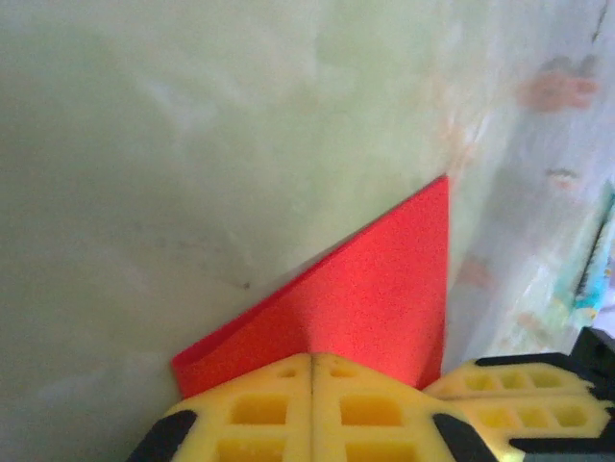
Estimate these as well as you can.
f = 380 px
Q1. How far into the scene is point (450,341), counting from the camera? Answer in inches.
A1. 6.4 in

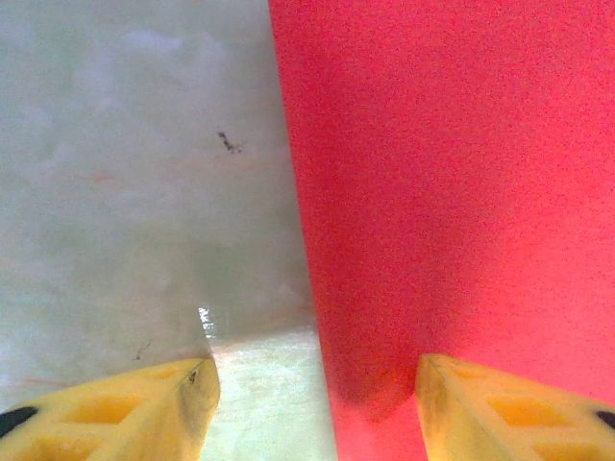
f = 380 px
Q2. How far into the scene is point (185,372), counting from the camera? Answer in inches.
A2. 3.1 in

